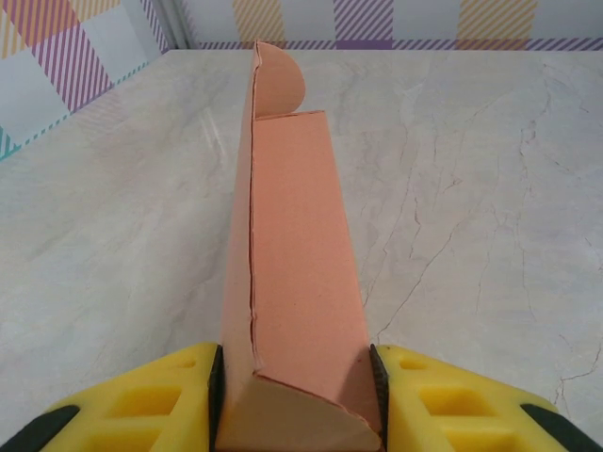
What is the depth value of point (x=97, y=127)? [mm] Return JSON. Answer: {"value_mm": 446}
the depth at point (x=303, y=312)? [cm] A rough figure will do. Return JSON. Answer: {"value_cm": 10}
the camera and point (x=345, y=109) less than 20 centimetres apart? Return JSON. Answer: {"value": false}
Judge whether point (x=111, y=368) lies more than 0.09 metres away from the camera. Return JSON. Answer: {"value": true}
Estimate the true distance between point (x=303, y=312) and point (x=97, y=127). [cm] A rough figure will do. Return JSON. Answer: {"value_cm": 45}
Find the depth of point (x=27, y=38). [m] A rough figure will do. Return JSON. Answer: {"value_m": 0.46}
